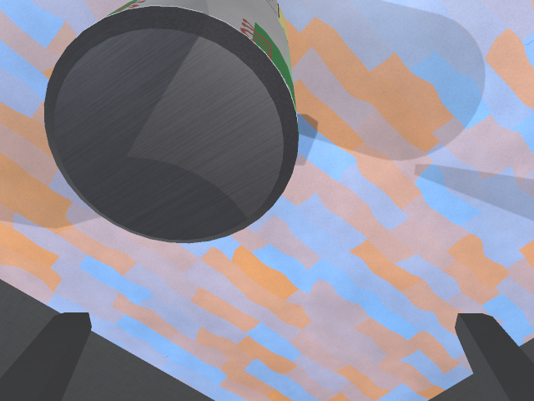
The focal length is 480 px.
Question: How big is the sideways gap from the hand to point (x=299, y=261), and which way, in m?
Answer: 0.017 meters to the right

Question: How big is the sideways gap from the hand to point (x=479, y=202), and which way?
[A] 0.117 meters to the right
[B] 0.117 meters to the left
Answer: A

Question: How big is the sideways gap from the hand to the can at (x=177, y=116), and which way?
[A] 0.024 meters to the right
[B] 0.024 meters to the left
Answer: B

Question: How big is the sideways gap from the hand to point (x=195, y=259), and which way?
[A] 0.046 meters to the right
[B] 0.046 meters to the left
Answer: B

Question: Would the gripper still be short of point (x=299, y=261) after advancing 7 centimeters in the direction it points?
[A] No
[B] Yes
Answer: B

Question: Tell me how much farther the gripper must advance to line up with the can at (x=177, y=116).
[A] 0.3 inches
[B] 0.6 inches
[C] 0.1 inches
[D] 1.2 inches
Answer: D

